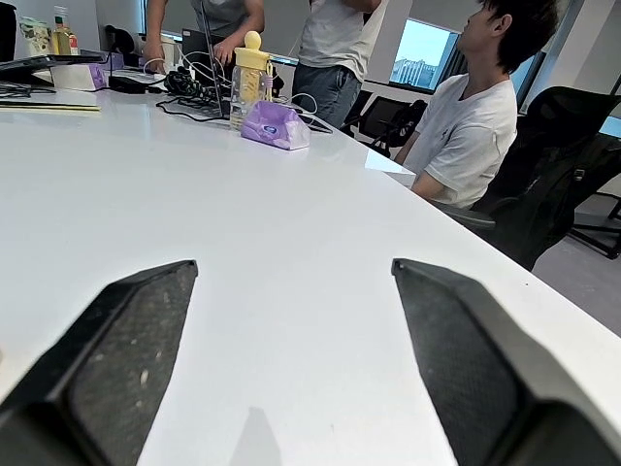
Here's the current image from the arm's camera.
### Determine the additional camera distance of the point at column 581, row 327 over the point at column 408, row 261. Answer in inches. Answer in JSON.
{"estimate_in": 5.8}

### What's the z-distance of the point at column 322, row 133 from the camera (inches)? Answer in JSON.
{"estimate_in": 34.9}

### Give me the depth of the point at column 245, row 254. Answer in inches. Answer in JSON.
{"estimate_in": 9.6}

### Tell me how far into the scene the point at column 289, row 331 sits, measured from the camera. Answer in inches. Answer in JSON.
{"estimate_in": 7.2}

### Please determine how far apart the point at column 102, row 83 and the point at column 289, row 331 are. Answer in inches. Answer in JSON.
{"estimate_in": 37.9}

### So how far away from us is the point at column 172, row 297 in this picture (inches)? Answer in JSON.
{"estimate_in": 3.3}

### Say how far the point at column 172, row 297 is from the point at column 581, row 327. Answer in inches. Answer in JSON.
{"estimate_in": 12.5}

